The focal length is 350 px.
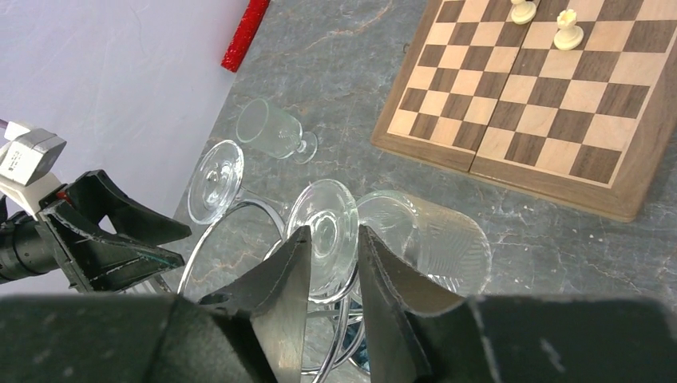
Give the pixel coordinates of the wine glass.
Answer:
[323, 208]

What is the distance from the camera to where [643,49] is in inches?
11.95

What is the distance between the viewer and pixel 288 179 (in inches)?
22.66

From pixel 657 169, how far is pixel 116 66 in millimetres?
822

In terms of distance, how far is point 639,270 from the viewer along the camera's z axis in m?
0.288

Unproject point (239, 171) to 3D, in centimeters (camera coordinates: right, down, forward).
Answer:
(-7.3, -1.6, 25.7)

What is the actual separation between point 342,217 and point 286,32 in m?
0.630

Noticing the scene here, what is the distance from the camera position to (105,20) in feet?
2.065

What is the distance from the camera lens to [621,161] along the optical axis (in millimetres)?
293

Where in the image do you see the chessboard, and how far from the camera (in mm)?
[543, 104], 341 mm

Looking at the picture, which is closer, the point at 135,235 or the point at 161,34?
the point at 135,235

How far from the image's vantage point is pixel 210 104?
817mm

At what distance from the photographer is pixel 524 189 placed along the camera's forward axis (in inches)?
13.26

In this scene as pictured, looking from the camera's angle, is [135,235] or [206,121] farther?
[206,121]

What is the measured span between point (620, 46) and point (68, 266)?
543 mm

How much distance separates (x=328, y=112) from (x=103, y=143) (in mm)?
479

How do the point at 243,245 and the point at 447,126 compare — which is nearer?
the point at 447,126

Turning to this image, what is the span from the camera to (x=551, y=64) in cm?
34.6

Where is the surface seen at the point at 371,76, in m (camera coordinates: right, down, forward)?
(0.053, -0.175, 0.520)
